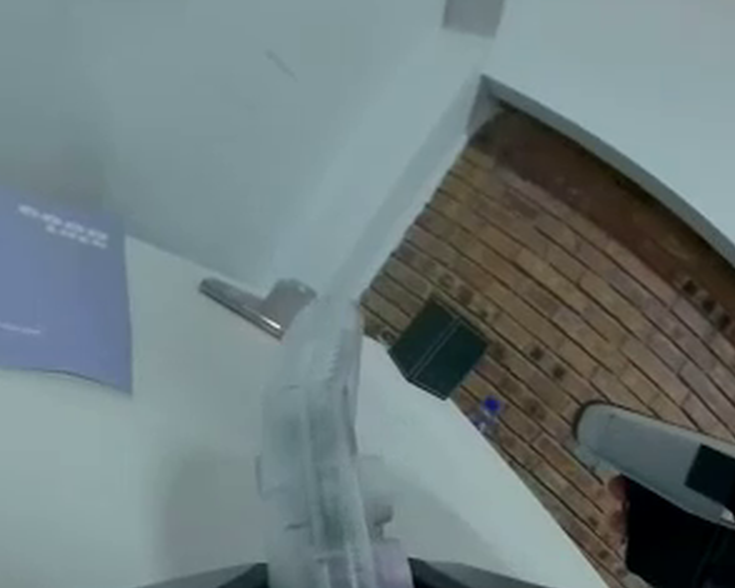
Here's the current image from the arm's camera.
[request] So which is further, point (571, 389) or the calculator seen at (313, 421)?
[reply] point (571, 389)
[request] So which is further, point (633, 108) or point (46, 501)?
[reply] point (633, 108)
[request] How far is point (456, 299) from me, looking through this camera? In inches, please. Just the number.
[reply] 49.0
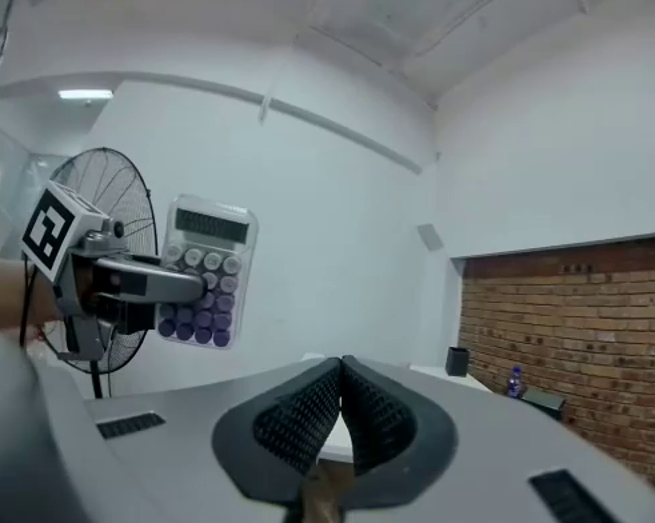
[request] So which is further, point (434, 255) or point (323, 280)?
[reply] point (434, 255)
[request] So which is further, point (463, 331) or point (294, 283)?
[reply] point (463, 331)
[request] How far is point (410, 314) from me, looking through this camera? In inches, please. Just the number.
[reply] 60.4
